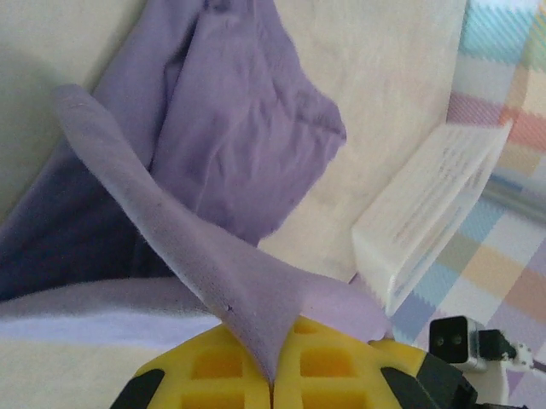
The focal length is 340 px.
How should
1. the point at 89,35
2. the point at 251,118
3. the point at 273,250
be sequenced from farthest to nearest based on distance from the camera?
the point at 273,250 → the point at 251,118 → the point at 89,35

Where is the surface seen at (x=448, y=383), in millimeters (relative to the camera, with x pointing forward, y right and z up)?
(228, 124, -122)

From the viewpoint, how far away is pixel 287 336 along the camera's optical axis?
7.6 cm

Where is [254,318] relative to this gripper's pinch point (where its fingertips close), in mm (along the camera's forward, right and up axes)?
(-17, -4, 9)

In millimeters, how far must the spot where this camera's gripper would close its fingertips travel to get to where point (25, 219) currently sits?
152

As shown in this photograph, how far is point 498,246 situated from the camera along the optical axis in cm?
71.3

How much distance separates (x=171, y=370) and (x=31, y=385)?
0.826 feet

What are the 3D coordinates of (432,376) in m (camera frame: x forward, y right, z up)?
(0.226, 0.113, -0.117)

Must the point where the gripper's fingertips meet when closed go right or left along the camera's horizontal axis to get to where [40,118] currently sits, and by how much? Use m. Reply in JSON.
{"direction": "left", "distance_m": 0.111}

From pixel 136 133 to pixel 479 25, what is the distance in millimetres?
513

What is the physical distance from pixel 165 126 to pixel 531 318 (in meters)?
0.77

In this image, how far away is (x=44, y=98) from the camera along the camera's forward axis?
157mm

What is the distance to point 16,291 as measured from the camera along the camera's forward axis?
0.18m

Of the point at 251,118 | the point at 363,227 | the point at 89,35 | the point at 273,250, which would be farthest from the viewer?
the point at 363,227

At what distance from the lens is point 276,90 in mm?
264

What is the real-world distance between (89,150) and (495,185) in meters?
0.83

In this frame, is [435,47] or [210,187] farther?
[435,47]

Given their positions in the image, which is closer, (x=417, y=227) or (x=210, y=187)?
(x=210, y=187)

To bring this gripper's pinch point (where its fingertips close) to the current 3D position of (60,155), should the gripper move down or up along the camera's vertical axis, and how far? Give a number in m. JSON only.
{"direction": "up", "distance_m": 0.061}

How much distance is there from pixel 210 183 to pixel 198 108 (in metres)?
0.06

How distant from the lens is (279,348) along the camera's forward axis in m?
0.07

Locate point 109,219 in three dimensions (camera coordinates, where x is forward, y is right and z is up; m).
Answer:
(0.202, -0.096, -0.008)

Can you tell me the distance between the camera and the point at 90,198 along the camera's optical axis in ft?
0.62

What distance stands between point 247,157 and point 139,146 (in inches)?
3.76

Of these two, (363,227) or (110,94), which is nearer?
(110,94)

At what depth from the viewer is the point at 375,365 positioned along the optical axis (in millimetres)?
63

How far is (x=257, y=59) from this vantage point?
23.4 cm
